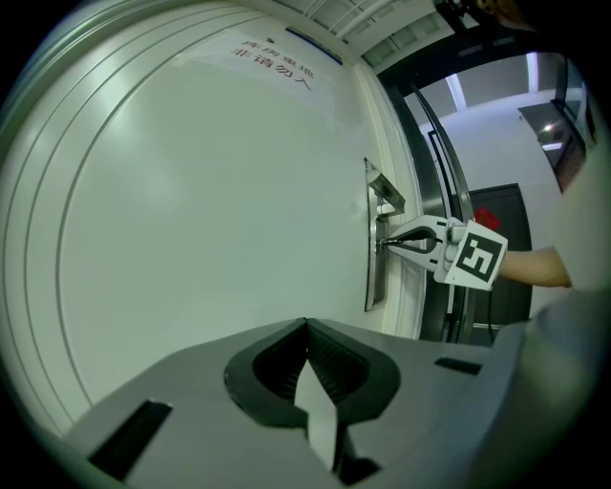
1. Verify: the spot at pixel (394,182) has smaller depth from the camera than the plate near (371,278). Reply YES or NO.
NO
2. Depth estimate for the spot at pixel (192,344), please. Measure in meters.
Approx. 0.101 m
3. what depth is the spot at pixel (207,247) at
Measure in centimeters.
Approx. 12.2 cm
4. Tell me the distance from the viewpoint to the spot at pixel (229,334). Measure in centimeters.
Approx. 12.4 cm
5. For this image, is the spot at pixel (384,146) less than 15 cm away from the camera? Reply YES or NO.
NO
